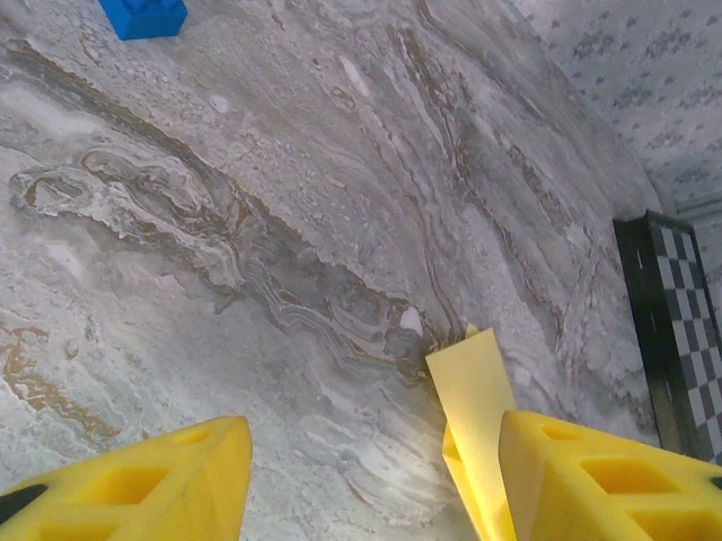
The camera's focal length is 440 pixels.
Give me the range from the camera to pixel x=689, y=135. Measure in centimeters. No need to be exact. 67 centimeters
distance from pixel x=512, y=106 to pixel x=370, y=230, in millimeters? 269 millimeters
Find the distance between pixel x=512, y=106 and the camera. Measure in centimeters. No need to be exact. 46 centimeters
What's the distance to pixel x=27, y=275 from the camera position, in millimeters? 175 millimeters
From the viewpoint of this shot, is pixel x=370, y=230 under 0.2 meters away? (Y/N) N
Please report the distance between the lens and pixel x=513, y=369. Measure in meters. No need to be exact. 0.37 meters
